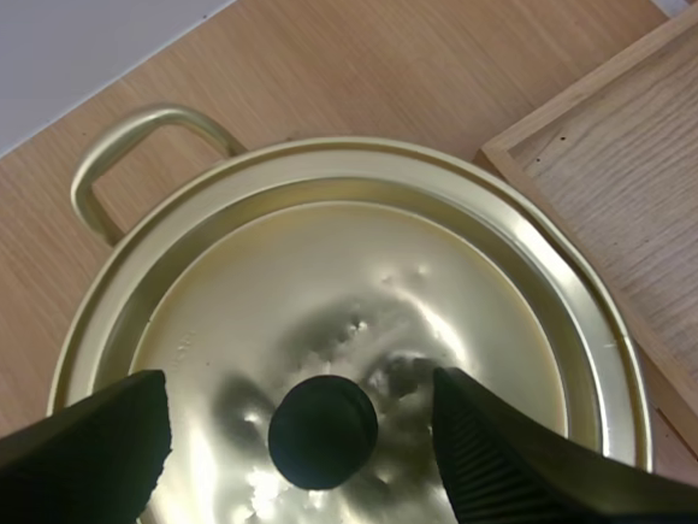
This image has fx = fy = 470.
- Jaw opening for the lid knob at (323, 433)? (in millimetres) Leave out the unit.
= 30
